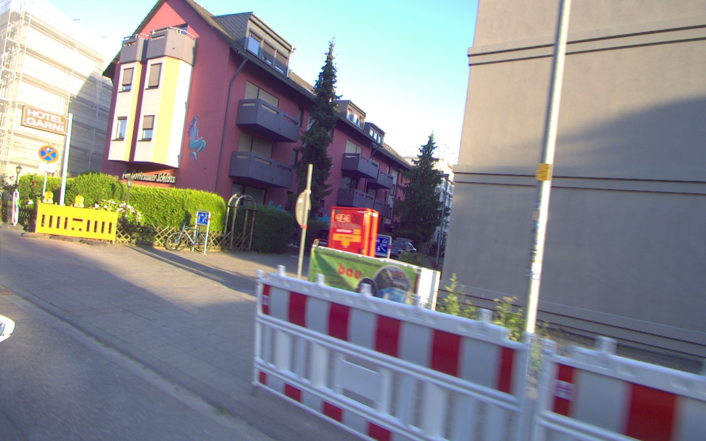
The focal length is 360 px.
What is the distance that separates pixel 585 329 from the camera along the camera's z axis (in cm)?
753

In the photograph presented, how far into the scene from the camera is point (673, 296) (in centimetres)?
689

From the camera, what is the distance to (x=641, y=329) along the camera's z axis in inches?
276

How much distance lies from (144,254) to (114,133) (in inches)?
551

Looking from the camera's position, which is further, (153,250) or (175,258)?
(153,250)

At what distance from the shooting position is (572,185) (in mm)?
7824

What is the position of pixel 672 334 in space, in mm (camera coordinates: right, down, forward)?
(5933, 1875, 6775)

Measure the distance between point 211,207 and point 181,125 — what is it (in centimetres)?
796

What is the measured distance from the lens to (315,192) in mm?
22021

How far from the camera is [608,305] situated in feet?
24.2

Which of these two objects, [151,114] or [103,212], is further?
[151,114]

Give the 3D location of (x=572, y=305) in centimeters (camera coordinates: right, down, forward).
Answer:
(462, 154, 769)

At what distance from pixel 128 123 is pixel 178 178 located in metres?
4.35

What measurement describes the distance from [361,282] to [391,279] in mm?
525

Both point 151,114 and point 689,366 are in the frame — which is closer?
point 689,366

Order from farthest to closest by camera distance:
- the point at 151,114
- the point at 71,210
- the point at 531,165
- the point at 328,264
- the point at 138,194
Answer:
1. the point at 151,114
2. the point at 138,194
3. the point at 71,210
4. the point at 531,165
5. the point at 328,264

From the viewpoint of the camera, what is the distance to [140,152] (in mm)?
19908

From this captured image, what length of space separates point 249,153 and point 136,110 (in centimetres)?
762

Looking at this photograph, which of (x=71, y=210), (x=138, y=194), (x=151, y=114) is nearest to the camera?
(x=71, y=210)

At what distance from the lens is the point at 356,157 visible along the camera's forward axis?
28.8m

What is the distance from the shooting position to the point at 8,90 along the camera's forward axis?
83.6 ft

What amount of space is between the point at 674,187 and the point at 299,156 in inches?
821

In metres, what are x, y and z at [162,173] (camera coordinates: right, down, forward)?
(-11.13, -3.15, 20.99)
